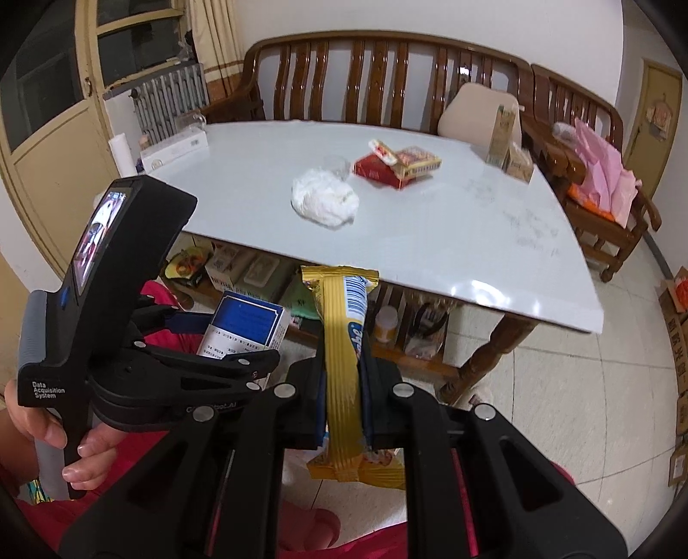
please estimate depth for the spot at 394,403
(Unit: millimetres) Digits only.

73

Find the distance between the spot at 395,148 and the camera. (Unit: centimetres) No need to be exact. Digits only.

49

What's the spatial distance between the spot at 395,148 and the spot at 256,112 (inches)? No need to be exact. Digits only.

55

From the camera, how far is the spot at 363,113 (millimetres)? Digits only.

1249

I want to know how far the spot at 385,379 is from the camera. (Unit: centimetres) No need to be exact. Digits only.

9

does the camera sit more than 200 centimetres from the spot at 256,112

No

